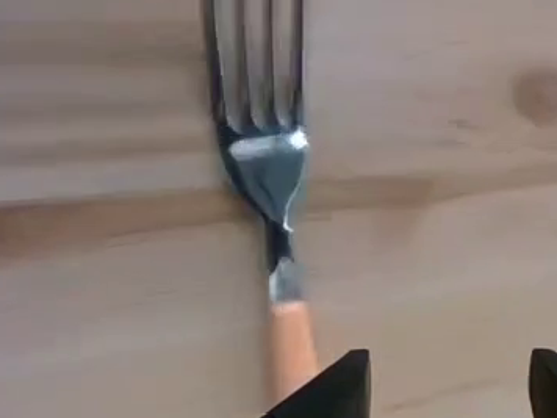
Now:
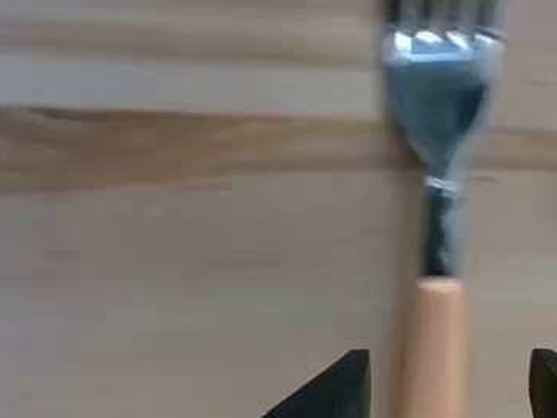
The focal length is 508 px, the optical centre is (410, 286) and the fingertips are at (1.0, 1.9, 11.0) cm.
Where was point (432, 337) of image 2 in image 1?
[287, 346]
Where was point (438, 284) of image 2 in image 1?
[289, 305]
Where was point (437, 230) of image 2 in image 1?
[280, 265]
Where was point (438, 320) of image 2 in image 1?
[293, 332]
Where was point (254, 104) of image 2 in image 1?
[115, 187]
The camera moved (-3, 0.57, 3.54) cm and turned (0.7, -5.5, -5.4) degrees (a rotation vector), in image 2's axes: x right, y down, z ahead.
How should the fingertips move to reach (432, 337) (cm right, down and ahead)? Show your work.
Match in image 1: (287, 346)
Lens distortion: small
With the camera's turn undone = (287, 346) rotated by (-0.7, 5.5, 5.4) degrees = (332, 342)
Disparity in x = 332 - 432 = -100 px
Pixels from centre = 332 - 410 = -78 px
Depth = (focal length · move right - pixels from centre · move ahead) / disparity = (508 · (-3) - (-78) · 3.54) / (-100) = (-1524 - (-276.12)) / (-100) = -1247.88 / (-100) = 12.5 cm
Right of the camera = (x - centre x) · depth / focal length = (432 - 410) · 12.5 / 508 = 0.5 cm
Down from the camera = (y - centre y) · depth / focal length = (337 - 286) · 12.5 / 508 = 1.3 cm
From the fingertips = (right, down, depth) - fingertips = (0.5, 1.3, 12.5) - (1.0, 1.9, 11.0) = (-0.5, -0.6, 1.5) cm
Between the fingers? no
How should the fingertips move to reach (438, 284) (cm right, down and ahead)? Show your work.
Match in image 1: (289, 305)
Lens distortion: small
With the camera's turn undone = (289, 305) rotated by (-0.7, 5.5, 5.4) degrees = (338, 302)
Disparity in x = 338 - 438 = -100 px
Pixels from centre = 338 - 410 = -72 px
Depth = (focal length · move right - pixels from centre · move ahead) / disparity = (508 · (-3) - (-72) · 3.54) / (-100) = (-1524 - (-254.88)) / (-100) = -1269.12 / (-100) = 12.7 cm
Right of the camera = (x - centre x) · depth / focal length = (438 - 410) · 12.7 / 508 = 0.7 cm
Down from the camera = (y - centre y) · depth / focal length = (284 - 286) · 12.7 / 508 = 0.0 cm
From the fingertips = (right, down, depth) - fingertips = (0.7, 0.0, 12.7) - (1.0, 1.9, 11.0) = (-0.3, -1.9, 1.7) cm
Between the fingers? no
